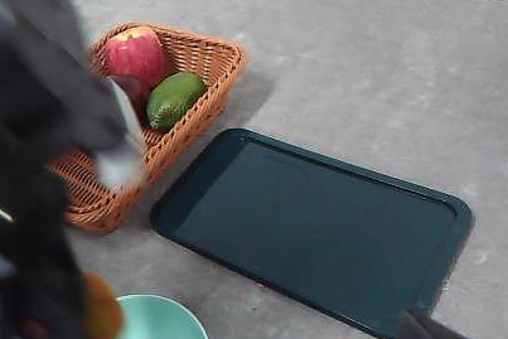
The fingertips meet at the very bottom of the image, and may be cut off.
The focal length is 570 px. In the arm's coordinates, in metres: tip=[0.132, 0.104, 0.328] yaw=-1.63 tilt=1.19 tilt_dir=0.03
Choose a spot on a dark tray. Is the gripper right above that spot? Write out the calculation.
Dark tray: pixel (313, 227)
Where the gripper would land: below the image
Gap right in the image ≈ 0.059 m
Gap up in the image ≈ 0.291 m
Image right, in the arm's axes = (cos(yaw), sin(yaw)) = (cos(-1.63), sin(-1.63)) = (-0.059, -0.998)
Image up, in the arm's axes = (-sin(yaw), cos(yaw)) = (0.998, -0.059)
Move = gap right * image right + gap up * image up = 0.059 * (-0.059, -0.998) + 0.291 * (0.998, -0.059) = (0.287, -0.076) m
Goal = tip + move = (0.132, 0.104) + (0.287, -0.076) = (0.419, 0.028) m
Length of the move = sqrt(0.287^2 + (-0.076)^2) = 0.297 m
Lined up (within 0.02 m)? 0.297 >= 0.02, so no
